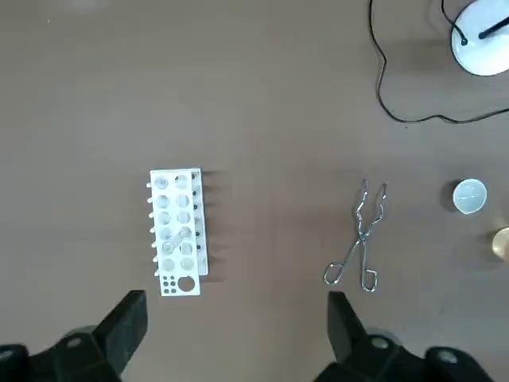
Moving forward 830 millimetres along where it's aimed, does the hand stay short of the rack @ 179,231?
No

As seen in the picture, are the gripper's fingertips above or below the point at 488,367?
Above

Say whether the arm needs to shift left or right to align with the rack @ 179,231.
Left

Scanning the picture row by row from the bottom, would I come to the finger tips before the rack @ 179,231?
Yes

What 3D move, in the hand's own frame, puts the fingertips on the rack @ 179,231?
131 millimetres to the left, 59 millimetres down, 372 millimetres forward

